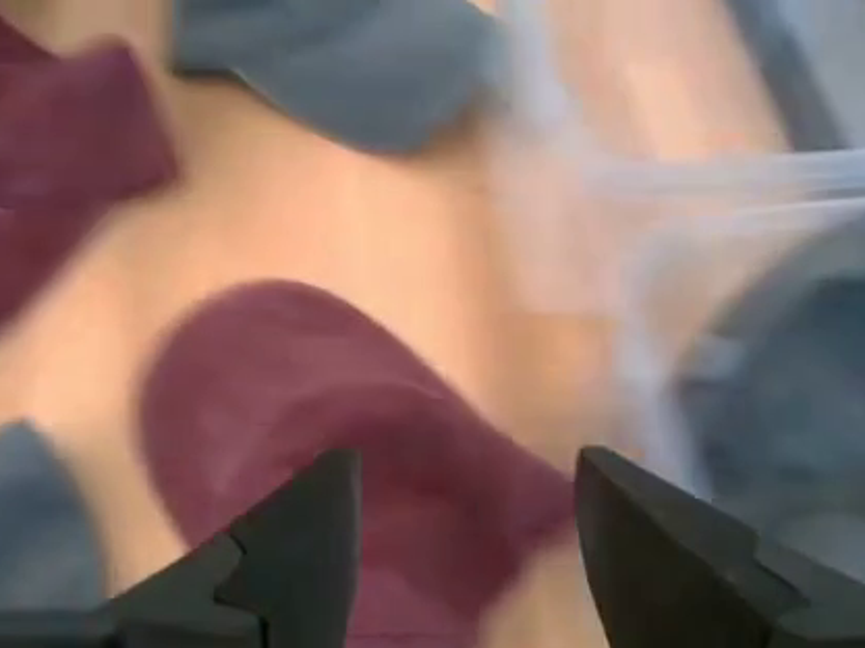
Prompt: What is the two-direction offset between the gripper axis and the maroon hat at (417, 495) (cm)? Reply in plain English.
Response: The in-plane displacement from the gripper axis to the maroon hat at (417, 495) amounts to 1.0cm left and 10.2cm down.

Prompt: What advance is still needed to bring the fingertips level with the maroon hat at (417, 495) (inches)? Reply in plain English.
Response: The remaining forward travel before the fingers are even with the maroon hat at (417, 495) is 6.8in.

